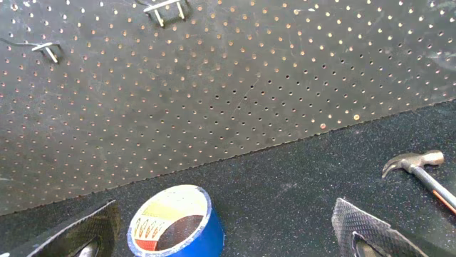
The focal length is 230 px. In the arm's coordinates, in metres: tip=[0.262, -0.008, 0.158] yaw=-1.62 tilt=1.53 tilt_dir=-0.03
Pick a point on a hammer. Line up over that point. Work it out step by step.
Hammer: pixel (410, 161)
Going straight down, the gripper lands: below the picture
Error right in the picture ≈ 0.168 m
Error up in the picture ≈ 0.135 m
Picture right, in the arm's axes = (cos(yaw), sin(yaw)) = (cos(-1.62), sin(-1.62)) = (-0.049, -0.999)
Picture up, in the arm's axes = (-sin(yaw), cos(yaw)) = (0.999, -0.049)
Move = error right × picture right + error up × picture up = 0.168 × (-0.049, -0.999) + 0.135 × (0.999, -0.049) = (0.127, -0.174) m
Target = tip + move = (0.262, -0.008) + (0.127, -0.174) = (0.389, -0.182) m
Length of the move = √(0.127² + (-0.174)²) = 0.215 m
Lined up to begin with (within 0.02 m)? 0.215 ≥ 0.02, so no
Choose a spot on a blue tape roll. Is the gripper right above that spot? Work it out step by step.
Blue tape roll: pixel (203, 245)
Going straight down, the gripper lands: below the picture
Error right in the picture ≈ -0.058 m
Error up in the picture ≈ 0.062 m
Picture right, in the arm's axes = (cos(yaw), sin(yaw)) = (cos(-1.62), sin(-1.62)) = (-0.049, -0.999)
Picture up, in the arm's axes = (-sin(yaw), cos(yaw)) = (0.999, -0.049)
Move = error right × picture right + error up × picture up = -0.058 × (-0.049, -0.999) + 0.062 × (0.999, -0.049) = (0.065, 0.055) m
Target = tip + move = (0.262, -0.008) + (0.065, 0.055) = (0.327, 0.047) m
Length of the move = √(0.065² + 0.055²) = 0.085 m
Lined up (within 0.02 m)? 0.085 ≥ 0.02, so no
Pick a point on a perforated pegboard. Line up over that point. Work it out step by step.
Perforated pegboard: pixel (159, 100)
Going straight down, the gripper lands: below the picture
Error right in the picture ≈ -0.117 m
Error up in the picture ≈ 0.243 m
Picture right, in the arm's axes = (cos(yaw), sin(yaw)) = (cos(-1.62), sin(-1.62)) = (-0.049, -0.999)
Picture up, in the arm's axes = (-sin(yaw), cos(yaw)) = (0.999, -0.049)
Move = error right × picture right + error up × picture up = -0.117 × (-0.049, -0.999) + 0.243 × (0.999, -0.049) = (0.248, 0.105) m
Target = tip + move = (0.262, -0.008) + (0.248, 0.105) = (0.510, 0.097) m
Length of the move = √(0.248² + 0.105²) = 0.269 m
Lined up to begin with (within 0.02 m)? 0.269 ≥ 0.02, so no
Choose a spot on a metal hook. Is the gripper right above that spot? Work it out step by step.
Metal hook: pixel (40, 47)
Going straight down, the gripper lands: below the picture
Error right in the picture ≈ -0.238 m
Error up in the picture ≈ 0.243 m
Picture right, in the arm's axes = (cos(yaw), sin(yaw)) = (cos(-1.62), sin(-1.62)) = (-0.049, -0.999)
Picture up, in the arm's axes = (-sin(yaw), cos(yaw)) = (0.999, -0.049)
Move = error right × picture right + error up × picture up = -0.238 × (-0.049, -0.999) + 0.243 × (0.999, -0.049) = (0.254, 0.226) m
Target = tip + move = (0.262, -0.008) + (0.254, 0.226) = (0.516, 0.218) m
Length of the move = √(0.254² + 0.226²) = 0.340 m
Lined up (within 0.02 m)? 0.340 ≥ 0.02, so no
